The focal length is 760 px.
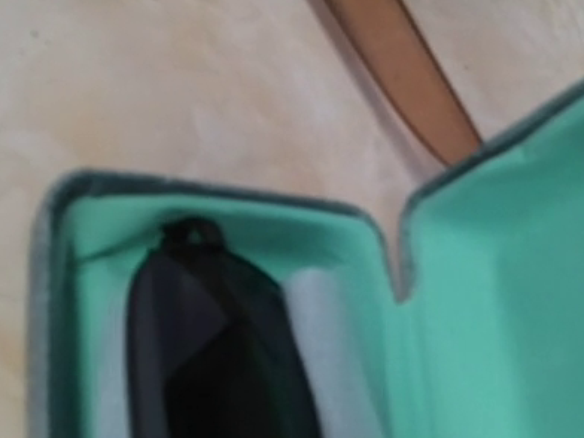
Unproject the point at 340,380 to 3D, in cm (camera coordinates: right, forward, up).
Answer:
(0.8, 12.5, -2.7)

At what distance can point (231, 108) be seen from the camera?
0.16m

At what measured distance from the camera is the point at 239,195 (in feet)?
0.46

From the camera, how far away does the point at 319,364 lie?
0.411 ft

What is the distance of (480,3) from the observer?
0.739 ft

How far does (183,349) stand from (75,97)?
2.35 inches

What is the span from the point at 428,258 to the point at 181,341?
0.168 ft

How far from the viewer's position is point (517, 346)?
13.3cm

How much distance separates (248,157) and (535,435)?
0.08m

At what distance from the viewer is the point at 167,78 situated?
159 millimetres

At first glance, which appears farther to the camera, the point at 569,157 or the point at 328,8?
the point at 328,8

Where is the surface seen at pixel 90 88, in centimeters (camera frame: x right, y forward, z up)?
(-4.0, 14.9, 2.6)

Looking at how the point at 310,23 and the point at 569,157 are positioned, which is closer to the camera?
the point at 569,157

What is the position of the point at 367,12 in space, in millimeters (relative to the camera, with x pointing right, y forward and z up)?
(16, 162, 45)

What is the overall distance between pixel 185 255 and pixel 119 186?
1.8cm

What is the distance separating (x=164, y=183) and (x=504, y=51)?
130 millimetres

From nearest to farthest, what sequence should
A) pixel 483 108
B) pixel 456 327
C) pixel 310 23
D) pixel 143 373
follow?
1. pixel 143 373
2. pixel 456 327
3. pixel 310 23
4. pixel 483 108

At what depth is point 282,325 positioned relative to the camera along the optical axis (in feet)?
0.41

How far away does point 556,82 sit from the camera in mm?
228

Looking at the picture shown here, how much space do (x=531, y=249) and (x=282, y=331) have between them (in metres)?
0.05

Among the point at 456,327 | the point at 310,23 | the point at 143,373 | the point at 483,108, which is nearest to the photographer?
the point at 143,373

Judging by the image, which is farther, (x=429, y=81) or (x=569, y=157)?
(x=429, y=81)

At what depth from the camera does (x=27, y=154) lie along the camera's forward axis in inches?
5.39
